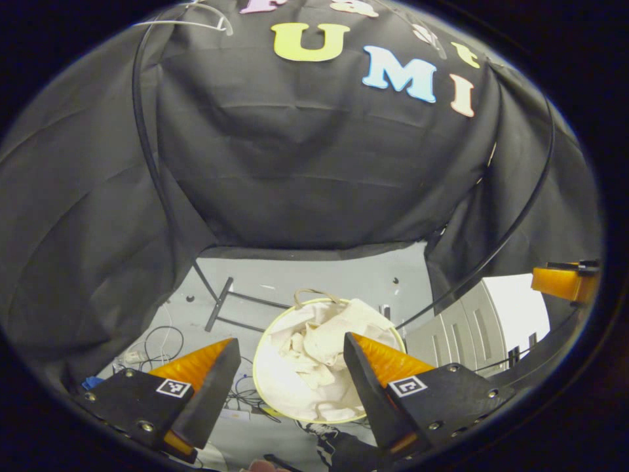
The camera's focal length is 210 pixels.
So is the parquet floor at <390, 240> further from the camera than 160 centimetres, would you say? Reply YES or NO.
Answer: not in frame
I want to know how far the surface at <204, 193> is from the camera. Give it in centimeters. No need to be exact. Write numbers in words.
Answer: eighty-nine centimetres
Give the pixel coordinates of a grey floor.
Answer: <289, 282>
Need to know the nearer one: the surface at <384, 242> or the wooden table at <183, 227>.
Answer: not in the image
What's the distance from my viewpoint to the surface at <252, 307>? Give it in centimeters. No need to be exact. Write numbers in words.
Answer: ninety-nine centimetres
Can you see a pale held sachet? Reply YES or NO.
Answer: NO
